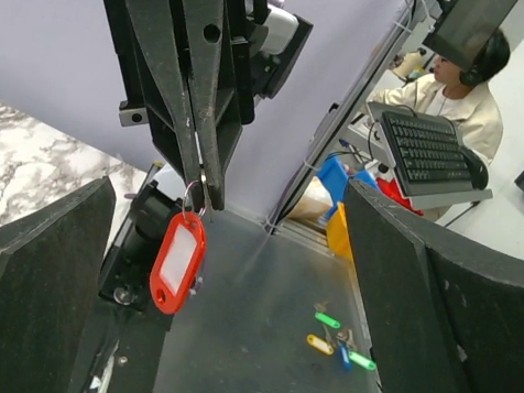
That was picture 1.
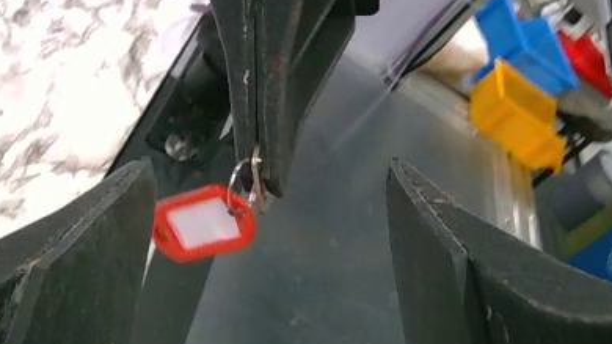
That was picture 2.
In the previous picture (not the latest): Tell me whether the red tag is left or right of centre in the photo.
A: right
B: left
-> B
